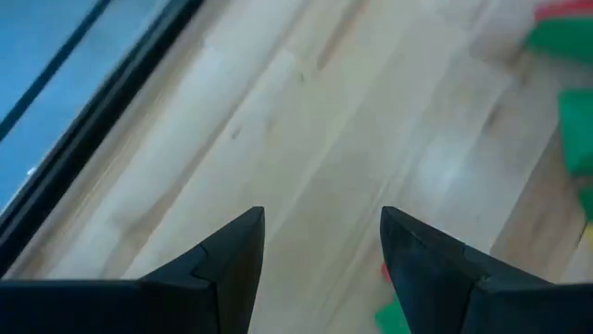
### For the fingers to point straight at the green block @ (575, 100), how much horizontal and vertical travel is needed? Give it in cm. No need to be exact.
Just 19 centimeters right and 3 centimeters up.

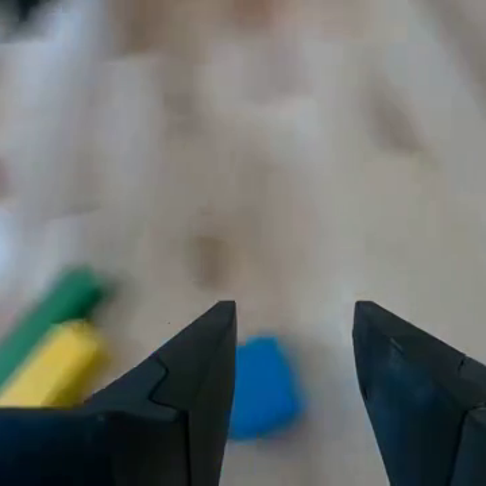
### For the fingers to point straight at the rounded blue block @ (266, 397), how much horizontal and vertical travel is needed? Give it in cm. No need to be exact.
Just 1 centimeter left and 5 centimeters down.

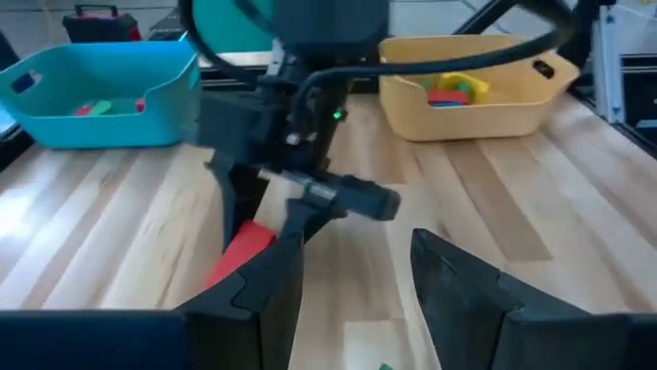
### For the fingers to point straight at the yellow bin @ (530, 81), how much horizontal and vertical travel is needed? Give it in cm. No need to be exact.
Just 25 centimeters right and 4 centimeters up.

